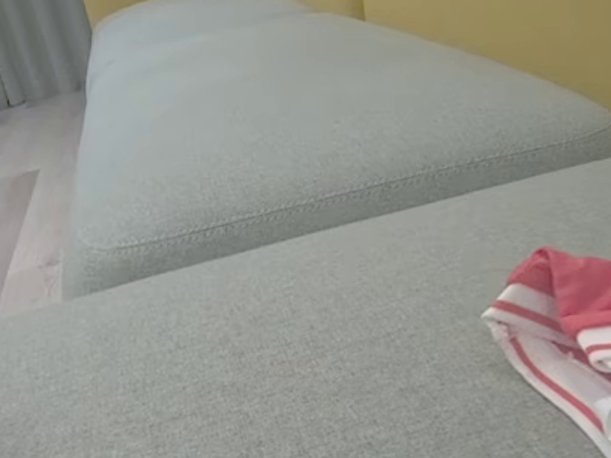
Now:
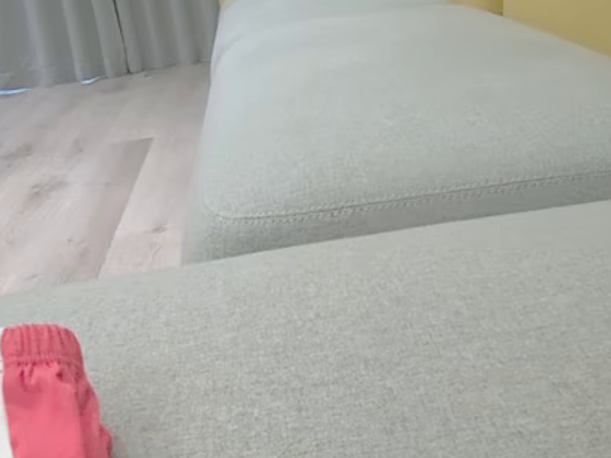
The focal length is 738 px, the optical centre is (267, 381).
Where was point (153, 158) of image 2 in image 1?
[41, 190]
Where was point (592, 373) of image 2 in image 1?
[438, 373]
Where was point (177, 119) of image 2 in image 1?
[62, 148]
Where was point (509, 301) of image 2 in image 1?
[362, 308]
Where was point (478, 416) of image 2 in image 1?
[330, 431]
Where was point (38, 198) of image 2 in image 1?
out of view
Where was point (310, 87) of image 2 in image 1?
[178, 109]
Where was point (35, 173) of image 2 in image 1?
out of view
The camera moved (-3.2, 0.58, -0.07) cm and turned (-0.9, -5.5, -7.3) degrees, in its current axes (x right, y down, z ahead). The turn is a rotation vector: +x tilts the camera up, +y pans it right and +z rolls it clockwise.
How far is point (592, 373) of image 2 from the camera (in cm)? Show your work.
In image 1: (438, 373)
Lens distortion: small
With the camera's turn undone = (438, 373) rotated by (0.9, 5.5, 7.3) degrees = (515, 388)
Disparity in x = 515 - 592 = -77 px
Pixels from centre = 515 - 267 = 248 px
Depth = (focal length × move right - pixels from centre × move ahead) / disparity = (738 × (-3.2) - 248 × (-0.07)) / (-77) = (-2361.6 - (-17.36)) / (-77) = -2344.24 / (-77) = 30.4 cm
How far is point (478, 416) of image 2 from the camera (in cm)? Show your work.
In image 1: (330, 431)
Lens distortion: small
With the camera's turn undone = (330, 431) rotated by (0.9, 5.5, 7.3) degrees = (396, 432)
Disparity in x = 396 - 478 = -82 px
Pixels from centre = 396 - 267 = 129 px
Depth = (focal length × move right - pixels from centre × move ahead) / disparity = (738 × (-3.2) - 129 × (-0.07)) / (-82) = (-2361.6 - (-9.03)) / (-82) = -2352.57 / (-82) = 28.7 cm
